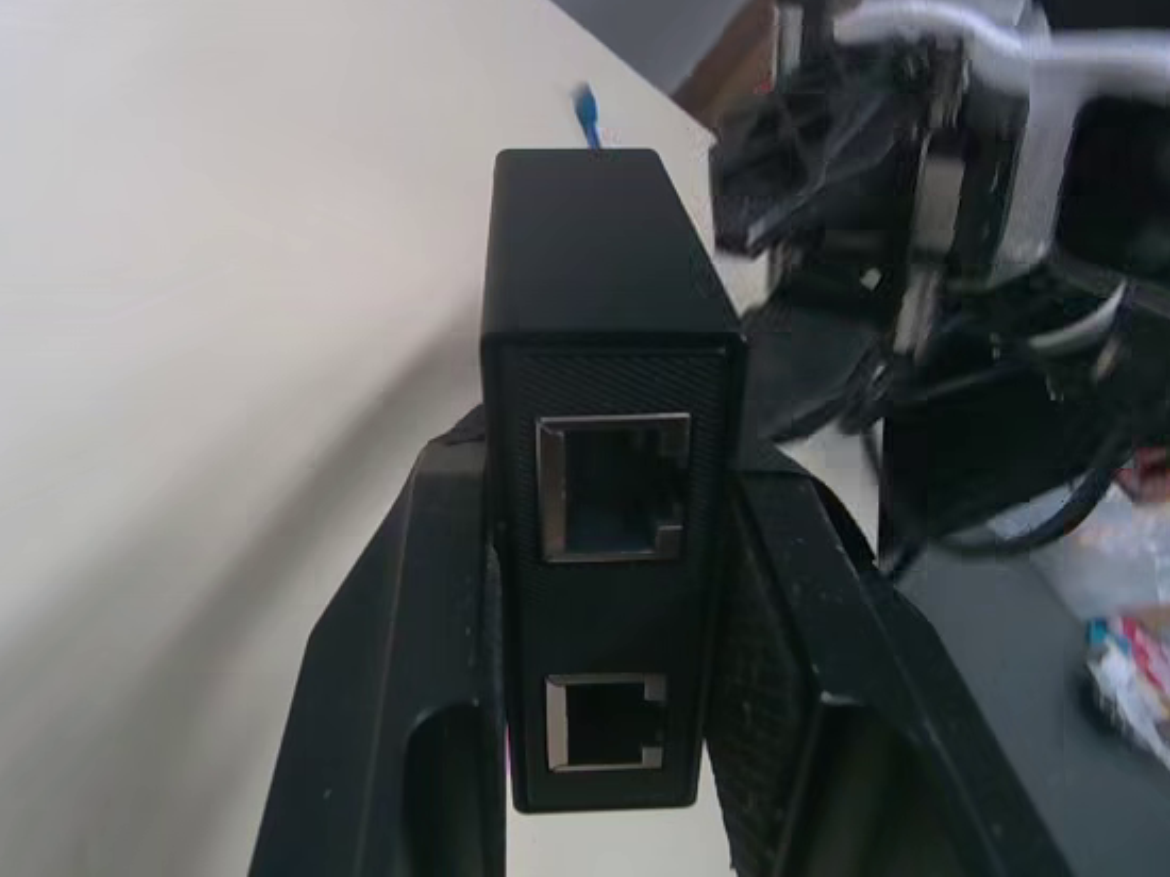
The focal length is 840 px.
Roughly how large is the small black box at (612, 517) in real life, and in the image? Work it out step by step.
Physical size ~ 7.3 cm
Opposite edges: (612, 152), (612, 807)
Size in the image = 807 - 152 = 655 px
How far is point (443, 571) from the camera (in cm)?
6.6
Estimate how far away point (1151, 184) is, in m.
0.15
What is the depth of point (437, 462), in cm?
7.9
